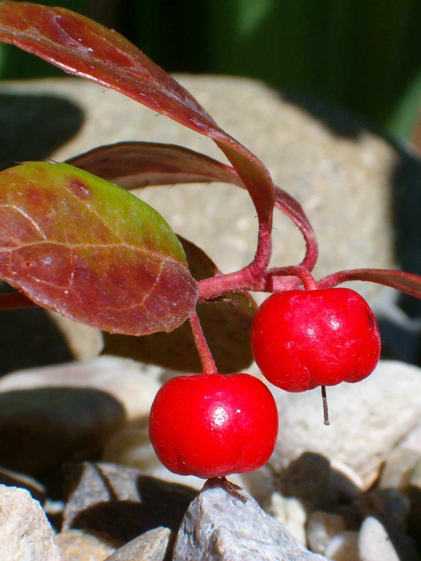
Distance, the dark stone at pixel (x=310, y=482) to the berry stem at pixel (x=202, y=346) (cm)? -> 3.3 cm
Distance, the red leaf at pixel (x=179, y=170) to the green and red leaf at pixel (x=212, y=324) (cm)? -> 1.3 cm
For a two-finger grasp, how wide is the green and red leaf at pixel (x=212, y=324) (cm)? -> 1.4 cm
